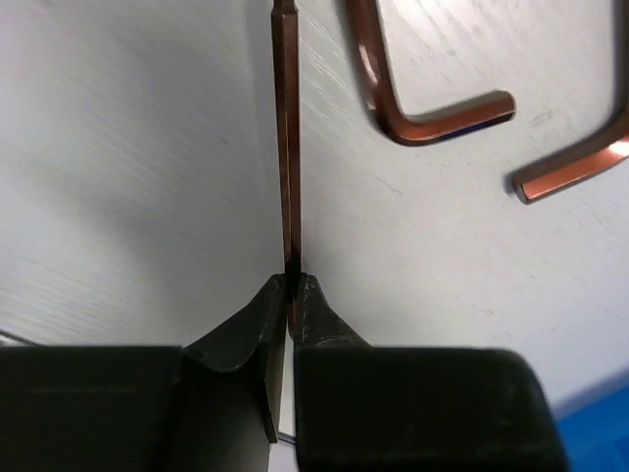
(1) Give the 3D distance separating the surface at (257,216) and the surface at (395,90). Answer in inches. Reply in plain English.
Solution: That's roughly 2.4 inches.
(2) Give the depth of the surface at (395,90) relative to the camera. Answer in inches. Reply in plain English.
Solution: It's about 4.3 inches away.
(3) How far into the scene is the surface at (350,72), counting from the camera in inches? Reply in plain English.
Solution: 4.2 inches or so.
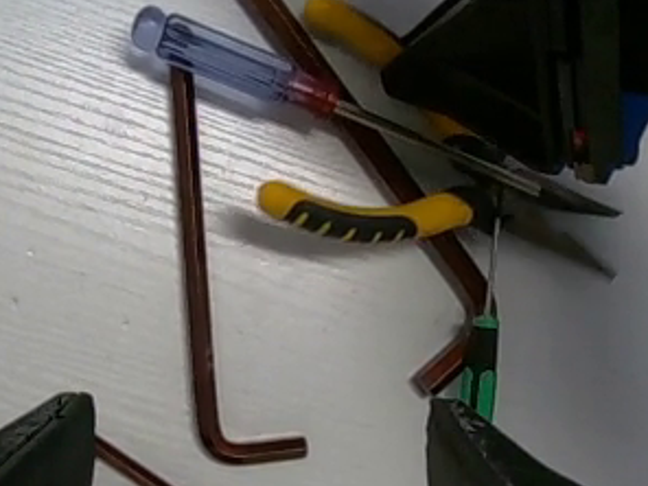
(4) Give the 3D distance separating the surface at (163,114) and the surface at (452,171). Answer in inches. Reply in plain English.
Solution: That's roughly 4.5 inches.
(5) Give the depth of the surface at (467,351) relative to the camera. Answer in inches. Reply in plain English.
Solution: It's about 13.0 inches away.
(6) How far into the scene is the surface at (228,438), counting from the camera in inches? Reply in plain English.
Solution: 12.2 inches or so.
